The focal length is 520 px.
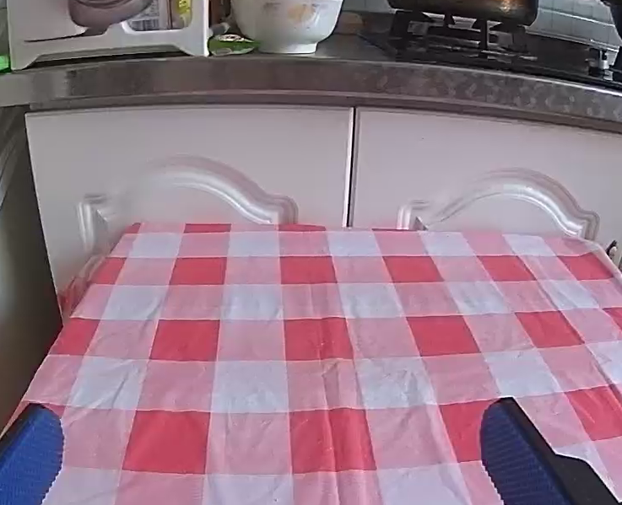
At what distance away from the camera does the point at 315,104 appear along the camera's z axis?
22.21 inches

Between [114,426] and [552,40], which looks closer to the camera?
[114,426]

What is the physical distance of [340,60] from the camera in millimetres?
520

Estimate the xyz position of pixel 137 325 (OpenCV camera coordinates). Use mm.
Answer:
(-153, 64, 439)

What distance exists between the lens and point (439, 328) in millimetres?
453

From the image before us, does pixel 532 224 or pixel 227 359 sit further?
pixel 532 224

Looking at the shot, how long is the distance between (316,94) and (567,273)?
0.35 m

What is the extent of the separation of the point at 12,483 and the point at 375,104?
54.2 centimetres

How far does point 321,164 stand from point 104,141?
26.2 centimetres

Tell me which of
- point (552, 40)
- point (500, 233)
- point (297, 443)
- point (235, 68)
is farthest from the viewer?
point (552, 40)

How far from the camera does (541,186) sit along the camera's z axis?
61.3 cm

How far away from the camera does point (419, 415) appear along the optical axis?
0.36m

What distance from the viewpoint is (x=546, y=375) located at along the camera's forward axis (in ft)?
1.30

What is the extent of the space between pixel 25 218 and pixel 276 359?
54.2 cm

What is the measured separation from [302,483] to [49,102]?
0.52 m

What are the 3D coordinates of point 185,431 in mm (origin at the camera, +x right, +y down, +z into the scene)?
(-86, 124, 337)

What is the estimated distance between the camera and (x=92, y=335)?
420mm

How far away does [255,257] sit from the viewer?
55.2cm

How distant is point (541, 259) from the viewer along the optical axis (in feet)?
1.89

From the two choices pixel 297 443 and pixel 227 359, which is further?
pixel 227 359

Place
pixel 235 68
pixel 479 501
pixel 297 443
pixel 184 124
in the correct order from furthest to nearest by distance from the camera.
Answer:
pixel 184 124
pixel 235 68
pixel 297 443
pixel 479 501

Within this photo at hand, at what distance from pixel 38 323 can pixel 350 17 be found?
83.2cm

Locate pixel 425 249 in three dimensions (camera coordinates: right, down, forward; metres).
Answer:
(0.131, -0.004, 0.583)
